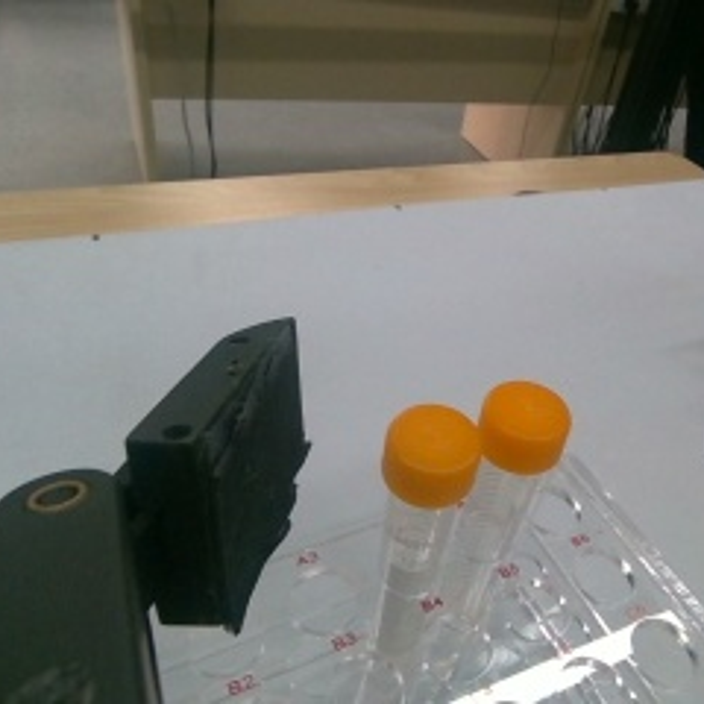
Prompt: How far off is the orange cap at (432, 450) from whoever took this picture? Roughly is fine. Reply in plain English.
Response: Depth: 5 inches.

